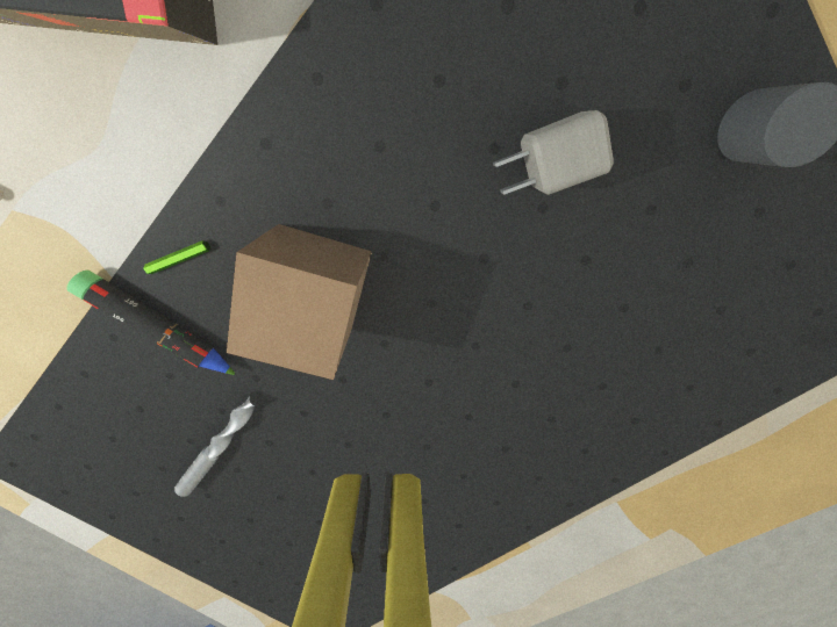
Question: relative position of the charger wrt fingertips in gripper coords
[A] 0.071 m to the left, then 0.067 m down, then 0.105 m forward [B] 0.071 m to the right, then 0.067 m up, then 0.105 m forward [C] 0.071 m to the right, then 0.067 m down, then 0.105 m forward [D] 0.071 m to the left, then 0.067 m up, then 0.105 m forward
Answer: [B]

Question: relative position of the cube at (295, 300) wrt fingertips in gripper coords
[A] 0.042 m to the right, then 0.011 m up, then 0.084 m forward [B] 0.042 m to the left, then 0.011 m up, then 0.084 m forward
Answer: [B]

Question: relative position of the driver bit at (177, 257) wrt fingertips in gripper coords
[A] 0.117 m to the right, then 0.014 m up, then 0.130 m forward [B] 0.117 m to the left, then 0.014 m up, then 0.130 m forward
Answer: [B]

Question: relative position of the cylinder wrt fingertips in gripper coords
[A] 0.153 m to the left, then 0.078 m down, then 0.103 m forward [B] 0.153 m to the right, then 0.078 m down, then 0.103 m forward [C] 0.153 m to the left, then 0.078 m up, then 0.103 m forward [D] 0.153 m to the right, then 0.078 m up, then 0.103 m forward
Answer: [D]

